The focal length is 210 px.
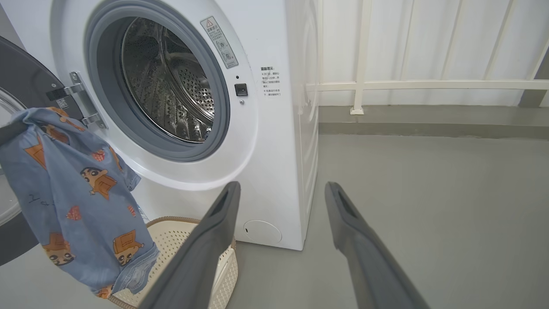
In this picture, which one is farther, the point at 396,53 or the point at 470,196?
the point at 396,53

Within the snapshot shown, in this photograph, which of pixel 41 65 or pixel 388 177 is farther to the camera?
pixel 388 177

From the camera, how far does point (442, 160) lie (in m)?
0.86

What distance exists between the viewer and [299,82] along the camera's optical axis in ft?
1.27

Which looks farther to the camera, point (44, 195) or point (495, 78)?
point (495, 78)

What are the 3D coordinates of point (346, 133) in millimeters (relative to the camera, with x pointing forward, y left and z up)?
(1145, -387, 114)

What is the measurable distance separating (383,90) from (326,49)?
1.272 feet

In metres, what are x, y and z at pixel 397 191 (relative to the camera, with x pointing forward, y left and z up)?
(0.740, -0.430, -0.129)

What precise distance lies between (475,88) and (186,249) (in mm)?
1365

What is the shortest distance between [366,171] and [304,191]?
1.448 ft

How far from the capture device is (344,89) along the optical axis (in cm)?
108.2

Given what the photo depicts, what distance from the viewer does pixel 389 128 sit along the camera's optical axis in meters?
1.06

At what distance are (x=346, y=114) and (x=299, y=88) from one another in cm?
83.6

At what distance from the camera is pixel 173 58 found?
69.3 cm

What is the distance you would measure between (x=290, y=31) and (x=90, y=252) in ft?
1.33

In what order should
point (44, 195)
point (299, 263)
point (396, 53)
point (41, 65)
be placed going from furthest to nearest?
point (396, 53) > point (299, 263) > point (41, 65) > point (44, 195)

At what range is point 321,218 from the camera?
26.44 inches

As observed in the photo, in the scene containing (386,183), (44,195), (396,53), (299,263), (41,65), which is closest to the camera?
(44,195)

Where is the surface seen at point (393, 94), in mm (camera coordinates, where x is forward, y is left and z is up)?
(1129, -640, 324)

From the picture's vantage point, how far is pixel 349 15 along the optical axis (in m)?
0.94

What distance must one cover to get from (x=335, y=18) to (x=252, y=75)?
0.84m

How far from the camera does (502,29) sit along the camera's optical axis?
2.714 ft

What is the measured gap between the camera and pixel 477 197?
0.67 meters
